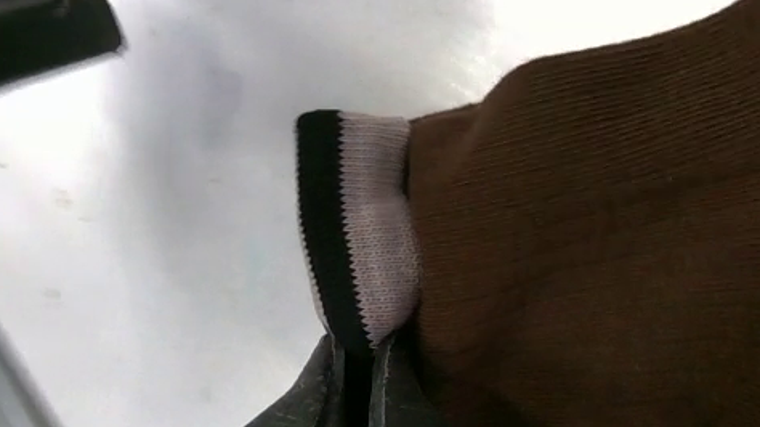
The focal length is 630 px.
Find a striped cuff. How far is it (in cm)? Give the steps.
Position in the image: (359, 239)
Edges: (350, 115), (367, 352)
Size in the image = √((367 - 350)² + (352 - 115)²) = 238 px
Real size ≈ 5.1 cm
Depth = focal length × real size / size in the image = 630 × 5.1 / 238 = 13.5 cm
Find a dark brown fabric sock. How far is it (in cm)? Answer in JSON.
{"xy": [651, 227], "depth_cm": 11.8}
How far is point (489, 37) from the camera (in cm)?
14.4
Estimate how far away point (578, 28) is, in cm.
13.2
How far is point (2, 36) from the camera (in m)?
0.151
